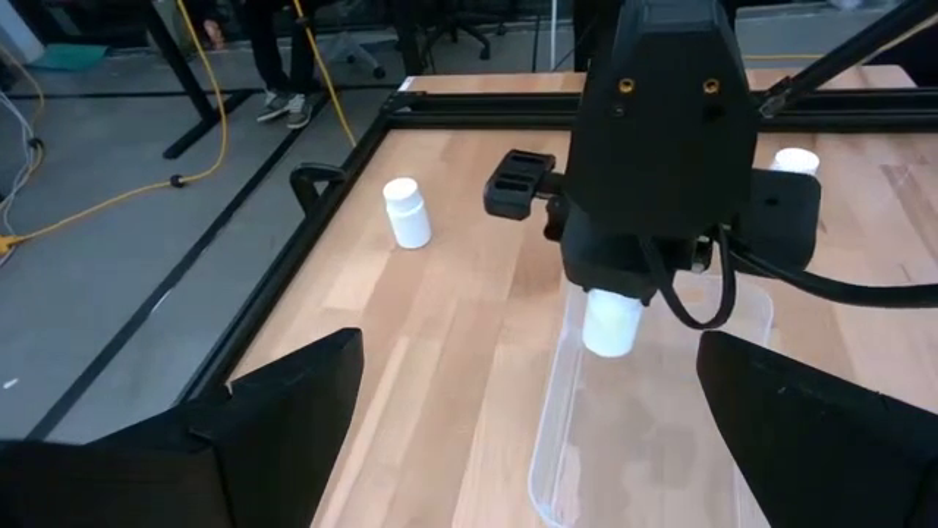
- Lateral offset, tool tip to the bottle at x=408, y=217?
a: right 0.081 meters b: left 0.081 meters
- b
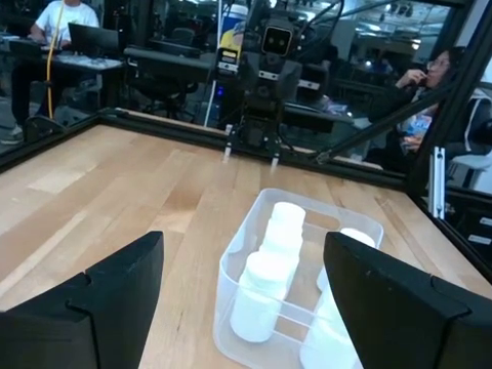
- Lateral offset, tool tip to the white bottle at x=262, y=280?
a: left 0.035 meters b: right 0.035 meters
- b
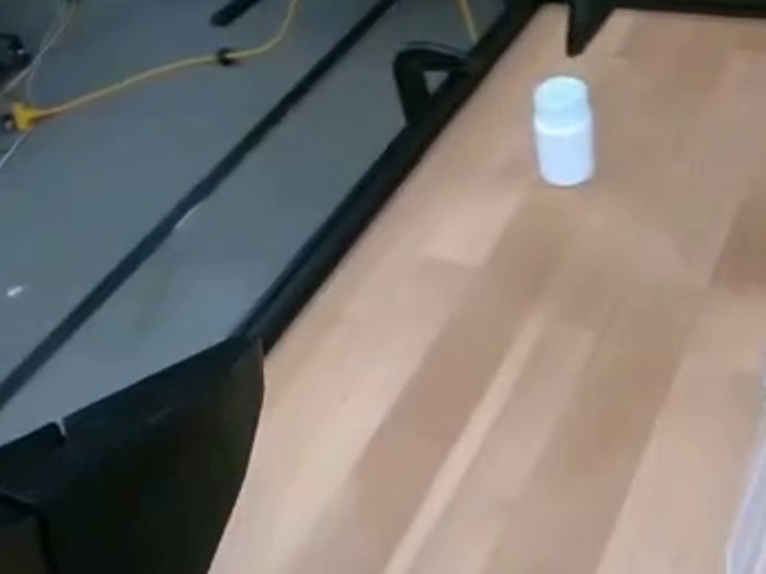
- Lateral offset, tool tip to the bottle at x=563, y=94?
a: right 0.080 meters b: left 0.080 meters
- a
